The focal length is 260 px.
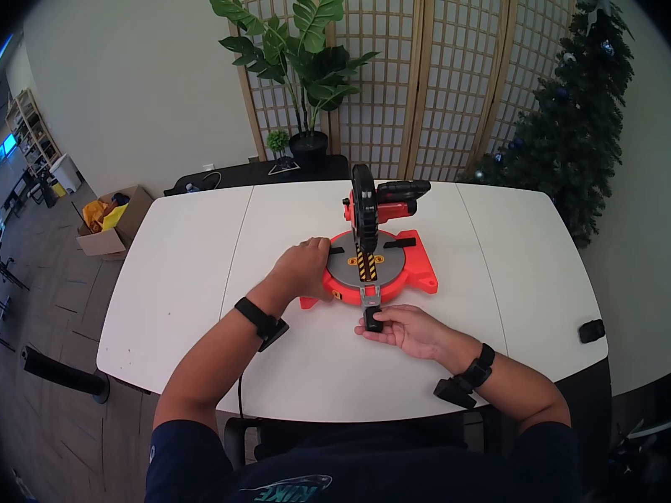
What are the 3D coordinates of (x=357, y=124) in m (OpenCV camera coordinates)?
(0.106, -0.630, 1.160)

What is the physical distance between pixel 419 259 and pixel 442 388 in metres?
0.244

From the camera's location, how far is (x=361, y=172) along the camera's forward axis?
0.358 meters

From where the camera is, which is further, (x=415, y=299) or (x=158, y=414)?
(x=415, y=299)

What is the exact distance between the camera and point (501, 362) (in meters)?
0.297

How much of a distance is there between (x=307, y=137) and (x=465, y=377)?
1100 mm

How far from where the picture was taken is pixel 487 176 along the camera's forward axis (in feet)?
3.497

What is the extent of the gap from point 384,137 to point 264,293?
110.9 cm

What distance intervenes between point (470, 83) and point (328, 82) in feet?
2.318

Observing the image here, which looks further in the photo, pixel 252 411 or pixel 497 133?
pixel 497 133

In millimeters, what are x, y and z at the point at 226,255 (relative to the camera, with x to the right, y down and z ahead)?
(-257, 10, 573)

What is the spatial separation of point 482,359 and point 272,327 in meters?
0.316

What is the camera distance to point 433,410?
356mm

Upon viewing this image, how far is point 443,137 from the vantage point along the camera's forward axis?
3.850 ft

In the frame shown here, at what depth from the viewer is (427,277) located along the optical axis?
1.493ft

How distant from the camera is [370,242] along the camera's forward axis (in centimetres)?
37.5

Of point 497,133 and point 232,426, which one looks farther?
point 497,133

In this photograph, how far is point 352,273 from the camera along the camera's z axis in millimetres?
463

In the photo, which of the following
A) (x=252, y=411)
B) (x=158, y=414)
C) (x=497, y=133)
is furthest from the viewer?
(x=497, y=133)

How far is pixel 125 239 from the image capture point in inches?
50.03

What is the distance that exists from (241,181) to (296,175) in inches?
10.77

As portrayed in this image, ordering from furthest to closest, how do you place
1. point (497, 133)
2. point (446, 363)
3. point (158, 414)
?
point (497, 133) → point (446, 363) → point (158, 414)

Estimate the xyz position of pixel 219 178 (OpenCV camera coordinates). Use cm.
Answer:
(-61.0, -38.6, 122.0)
